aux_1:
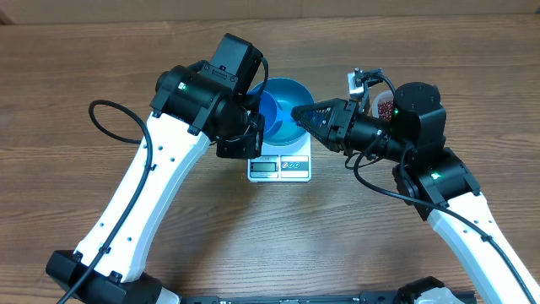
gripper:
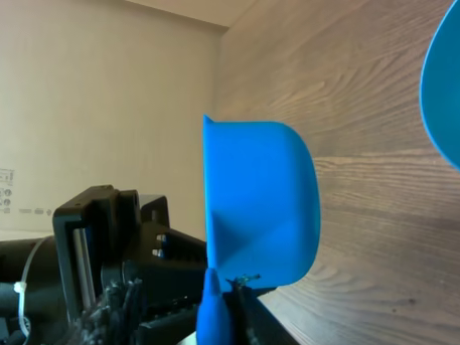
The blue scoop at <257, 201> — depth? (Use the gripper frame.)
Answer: Around 0.125 m
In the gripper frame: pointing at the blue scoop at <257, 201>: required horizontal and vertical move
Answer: Right: 0.028 m; up: 0.011 m
